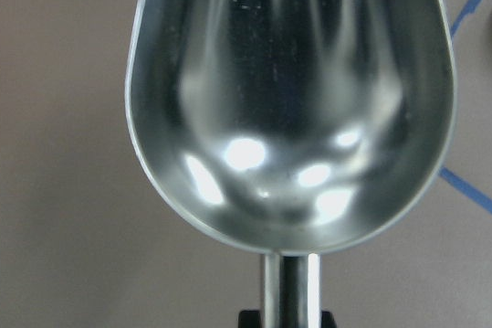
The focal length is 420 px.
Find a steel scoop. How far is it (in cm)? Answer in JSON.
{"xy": [290, 79], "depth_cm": 15.4}
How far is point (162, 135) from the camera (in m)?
0.146
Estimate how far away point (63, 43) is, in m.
0.341
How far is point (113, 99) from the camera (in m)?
0.340
